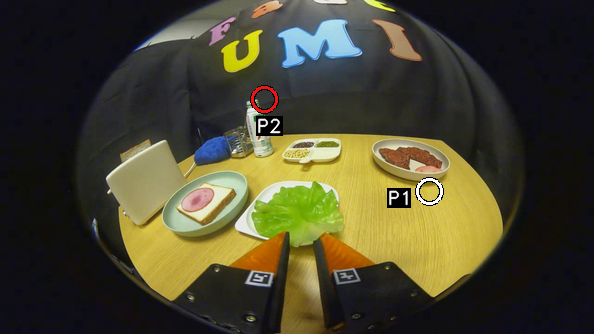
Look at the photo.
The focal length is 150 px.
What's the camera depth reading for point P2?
I'd estimate 25.3 inches.
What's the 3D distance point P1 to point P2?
About 29.6 inches, straight-line.
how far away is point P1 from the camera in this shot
Roughly 8.3 inches.
